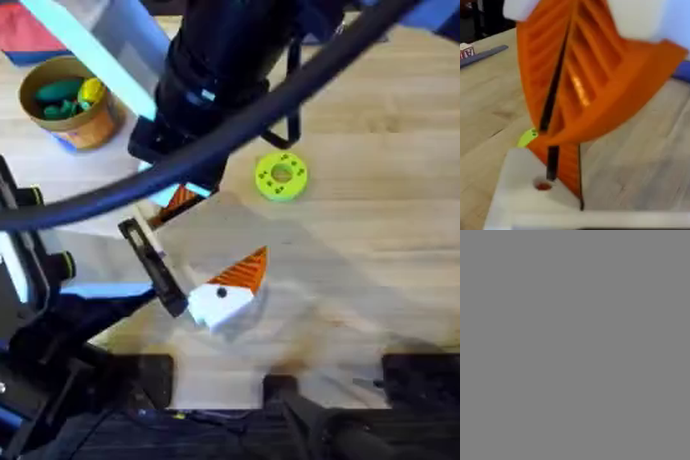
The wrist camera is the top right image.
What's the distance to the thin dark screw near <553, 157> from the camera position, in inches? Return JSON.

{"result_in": 5.6}

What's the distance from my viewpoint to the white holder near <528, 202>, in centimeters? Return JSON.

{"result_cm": 10.6}

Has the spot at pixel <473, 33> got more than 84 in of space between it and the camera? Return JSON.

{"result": true}

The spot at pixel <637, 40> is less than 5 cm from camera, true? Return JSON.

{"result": false}

